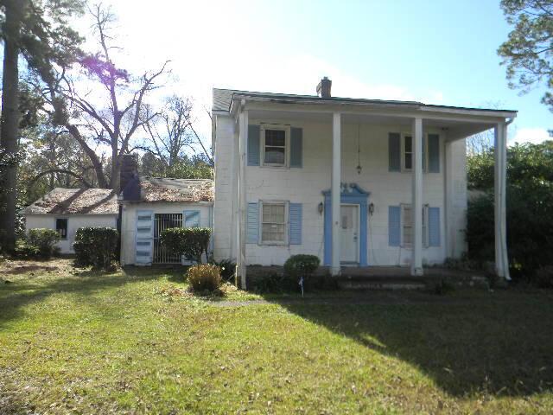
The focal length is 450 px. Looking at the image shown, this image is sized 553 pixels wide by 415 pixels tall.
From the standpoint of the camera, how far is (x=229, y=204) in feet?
48.9

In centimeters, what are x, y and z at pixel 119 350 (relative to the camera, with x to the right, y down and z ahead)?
(-207, 188, 596)

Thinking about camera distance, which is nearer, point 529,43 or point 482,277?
point 482,277

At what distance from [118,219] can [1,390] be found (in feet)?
62.0

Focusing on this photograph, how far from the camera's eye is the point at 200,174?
3441 centimetres

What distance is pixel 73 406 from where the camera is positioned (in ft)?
13.9

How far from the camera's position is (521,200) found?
14219 mm

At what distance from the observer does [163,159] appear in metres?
42.2

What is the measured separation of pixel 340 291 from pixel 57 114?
72.4 feet

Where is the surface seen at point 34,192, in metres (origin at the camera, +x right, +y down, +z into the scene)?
(-20.95, -1.31, 39.12)

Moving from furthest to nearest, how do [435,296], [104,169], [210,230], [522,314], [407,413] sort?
[104,169] → [210,230] → [435,296] → [522,314] → [407,413]

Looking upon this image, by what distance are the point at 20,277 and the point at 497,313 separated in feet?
45.2

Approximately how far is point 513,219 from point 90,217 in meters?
20.6

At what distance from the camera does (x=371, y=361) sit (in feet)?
18.3

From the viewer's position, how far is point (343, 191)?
14.9 m

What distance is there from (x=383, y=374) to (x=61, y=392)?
3419mm

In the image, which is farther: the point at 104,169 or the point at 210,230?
the point at 104,169

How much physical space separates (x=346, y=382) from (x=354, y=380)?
13 cm

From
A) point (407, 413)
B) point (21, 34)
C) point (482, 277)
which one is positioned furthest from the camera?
point (21, 34)

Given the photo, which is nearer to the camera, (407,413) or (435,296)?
(407,413)

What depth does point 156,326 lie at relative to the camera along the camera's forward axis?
24.2ft

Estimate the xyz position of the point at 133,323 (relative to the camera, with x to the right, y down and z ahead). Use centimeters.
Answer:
(-238, 194, 755)

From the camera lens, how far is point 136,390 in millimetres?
4598
